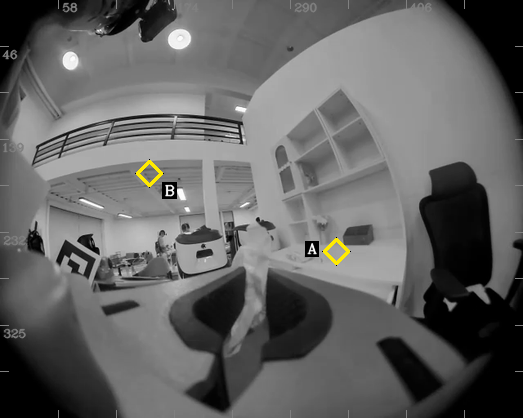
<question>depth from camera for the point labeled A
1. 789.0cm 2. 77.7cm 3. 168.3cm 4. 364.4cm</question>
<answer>2</answer>
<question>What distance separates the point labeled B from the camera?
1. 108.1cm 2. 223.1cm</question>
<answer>2</answer>
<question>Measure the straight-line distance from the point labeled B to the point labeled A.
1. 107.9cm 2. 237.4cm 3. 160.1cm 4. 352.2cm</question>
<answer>4</answer>
